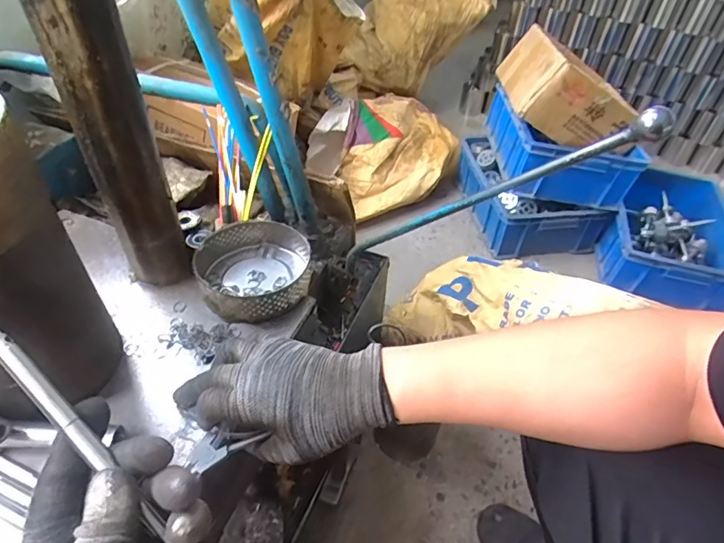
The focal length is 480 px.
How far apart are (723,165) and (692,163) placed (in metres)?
0.09

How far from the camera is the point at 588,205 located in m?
1.21

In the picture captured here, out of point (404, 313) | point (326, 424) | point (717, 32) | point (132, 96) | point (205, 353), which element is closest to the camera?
point (326, 424)

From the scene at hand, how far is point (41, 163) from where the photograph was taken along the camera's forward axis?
78.4 centimetres

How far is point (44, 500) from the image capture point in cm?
24.4

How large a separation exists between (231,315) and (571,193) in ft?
3.24

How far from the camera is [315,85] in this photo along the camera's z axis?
50.34 inches

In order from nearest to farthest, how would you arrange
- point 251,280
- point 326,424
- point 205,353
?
point 326,424 < point 205,353 < point 251,280

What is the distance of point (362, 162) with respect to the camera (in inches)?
53.04

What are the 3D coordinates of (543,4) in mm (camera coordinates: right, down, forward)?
(647, -953, 1700)

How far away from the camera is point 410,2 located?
5.440 ft

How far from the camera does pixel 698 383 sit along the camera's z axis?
1.076ft

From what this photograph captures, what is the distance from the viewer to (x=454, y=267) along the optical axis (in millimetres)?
1001

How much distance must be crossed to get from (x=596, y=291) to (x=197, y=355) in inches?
24.59

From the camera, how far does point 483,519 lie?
777 millimetres

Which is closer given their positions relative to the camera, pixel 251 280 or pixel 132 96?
pixel 132 96

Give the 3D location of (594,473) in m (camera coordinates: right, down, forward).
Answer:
(0.197, 0.171, 0.403)

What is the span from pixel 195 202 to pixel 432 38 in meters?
1.23

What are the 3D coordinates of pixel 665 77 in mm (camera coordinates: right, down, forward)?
(1033, -659, 1619)

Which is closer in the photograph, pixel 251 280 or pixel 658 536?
pixel 658 536

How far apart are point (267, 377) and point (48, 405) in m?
0.16

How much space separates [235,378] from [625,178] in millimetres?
1137

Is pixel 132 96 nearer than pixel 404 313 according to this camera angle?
Yes
